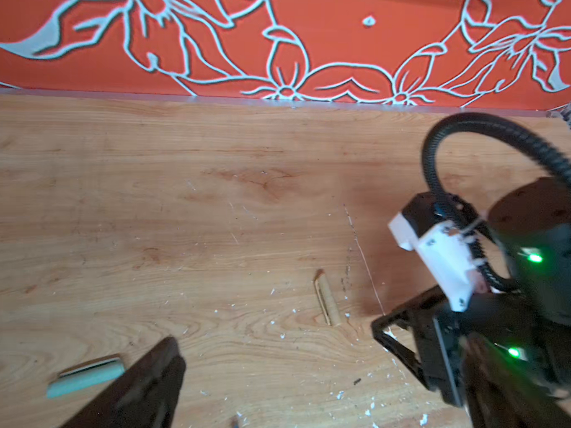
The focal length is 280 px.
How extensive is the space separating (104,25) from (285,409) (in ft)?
1.64

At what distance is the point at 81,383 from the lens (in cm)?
29.3

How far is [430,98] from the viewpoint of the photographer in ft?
1.77

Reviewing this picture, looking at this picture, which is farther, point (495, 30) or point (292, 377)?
point (495, 30)

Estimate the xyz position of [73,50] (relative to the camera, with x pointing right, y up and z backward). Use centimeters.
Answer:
(-30.0, 22.0, -42.4)

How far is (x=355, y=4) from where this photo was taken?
1.264ft

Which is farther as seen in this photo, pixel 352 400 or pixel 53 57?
pixel 53 57

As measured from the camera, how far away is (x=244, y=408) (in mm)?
299

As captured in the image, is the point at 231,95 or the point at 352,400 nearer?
the point at 352,400

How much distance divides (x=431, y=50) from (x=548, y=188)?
409mm

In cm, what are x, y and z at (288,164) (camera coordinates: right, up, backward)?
(0.8, 7.3, -43.3)

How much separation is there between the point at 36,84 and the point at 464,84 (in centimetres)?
74.6

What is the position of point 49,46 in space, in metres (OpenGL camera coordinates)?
(-0.326, 0.220, -0.418)

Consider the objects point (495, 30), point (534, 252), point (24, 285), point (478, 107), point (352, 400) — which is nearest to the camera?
point (534, 252)

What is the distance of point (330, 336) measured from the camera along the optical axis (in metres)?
0.33

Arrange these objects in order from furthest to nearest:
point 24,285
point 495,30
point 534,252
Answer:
point 495,30 > point 24,285 > point 534,252

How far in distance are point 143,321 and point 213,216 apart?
13.0 cm

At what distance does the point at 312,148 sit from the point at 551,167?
1.165 ft

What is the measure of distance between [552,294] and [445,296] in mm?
87

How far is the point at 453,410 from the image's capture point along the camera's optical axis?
1.007 ft

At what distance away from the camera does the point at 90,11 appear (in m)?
0.38

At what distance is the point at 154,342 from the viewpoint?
31.9cm

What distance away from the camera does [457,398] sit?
0.20 m
